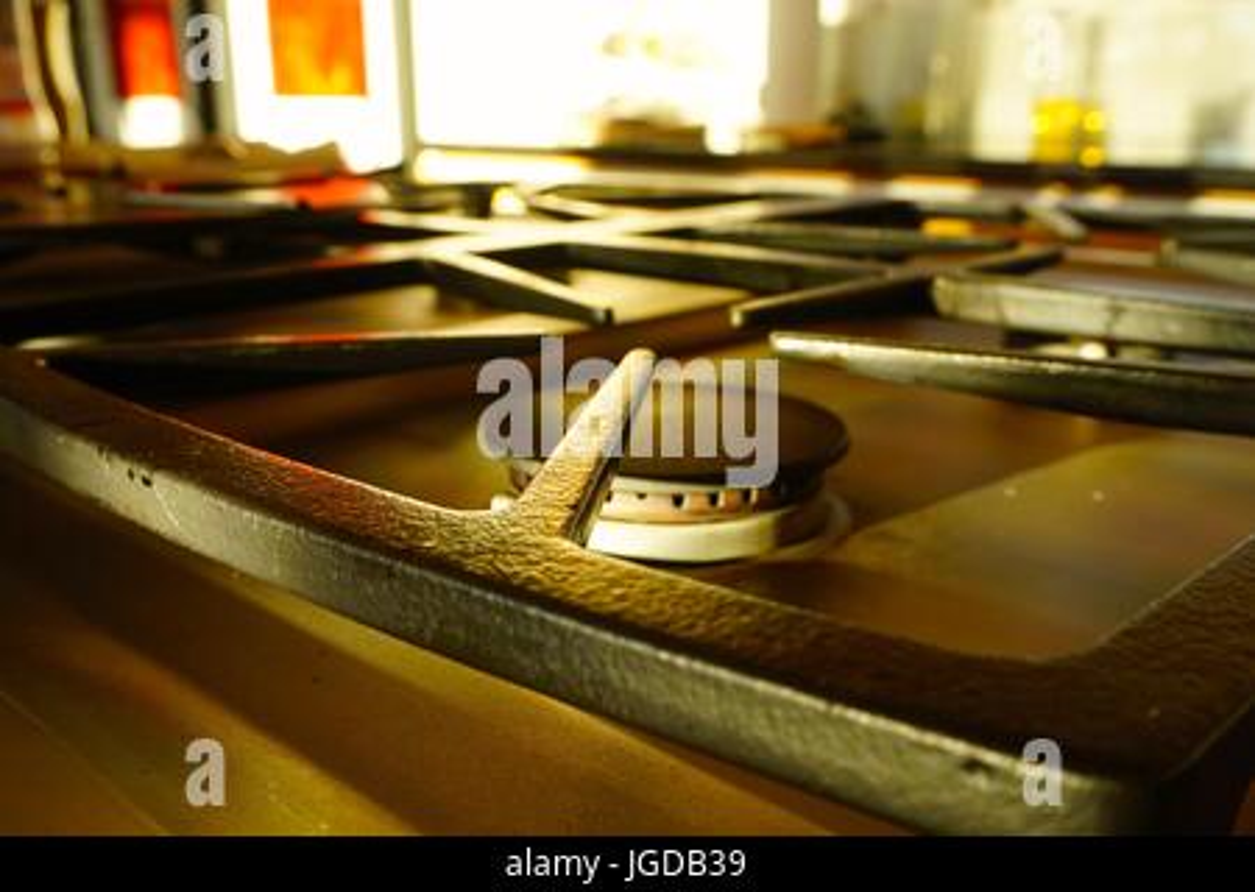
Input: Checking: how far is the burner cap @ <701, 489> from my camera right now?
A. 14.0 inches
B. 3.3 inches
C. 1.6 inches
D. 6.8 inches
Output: A. 14.0 inches
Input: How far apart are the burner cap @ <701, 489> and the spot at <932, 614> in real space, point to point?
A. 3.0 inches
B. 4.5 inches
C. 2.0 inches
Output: C. 2.0 inches
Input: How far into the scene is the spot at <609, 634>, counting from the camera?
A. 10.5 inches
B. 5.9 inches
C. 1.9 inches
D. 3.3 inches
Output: A. 10.5 inches
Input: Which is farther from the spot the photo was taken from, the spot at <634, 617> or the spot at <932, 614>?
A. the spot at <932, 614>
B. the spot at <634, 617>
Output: A. the spot at <932, 614>
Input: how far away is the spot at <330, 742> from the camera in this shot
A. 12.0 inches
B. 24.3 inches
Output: A. 12.0 inches
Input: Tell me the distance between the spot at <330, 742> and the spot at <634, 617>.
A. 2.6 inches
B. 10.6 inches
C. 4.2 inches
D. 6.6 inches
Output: A. 2.6 inches
